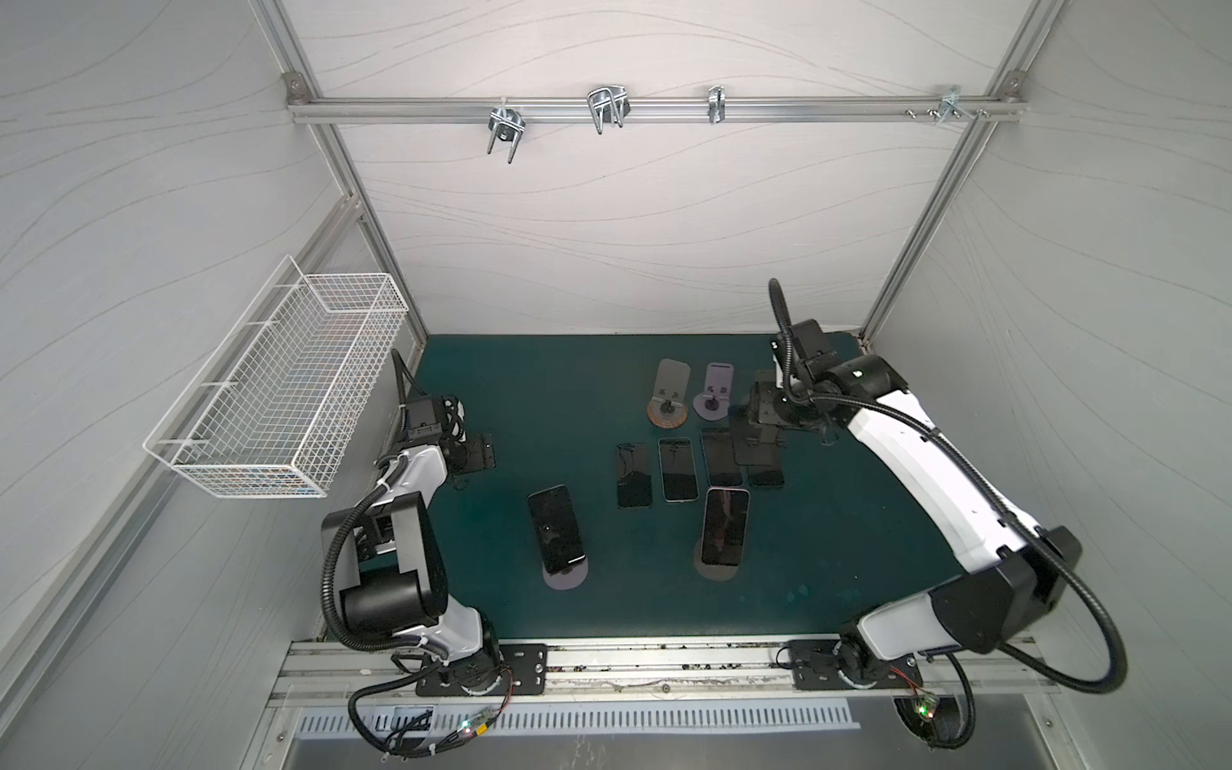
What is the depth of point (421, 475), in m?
0.583
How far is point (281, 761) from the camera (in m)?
0.680
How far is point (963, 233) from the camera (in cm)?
94.1
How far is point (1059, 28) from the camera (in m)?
0.734
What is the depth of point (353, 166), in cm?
92.2
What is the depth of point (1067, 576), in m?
0.391
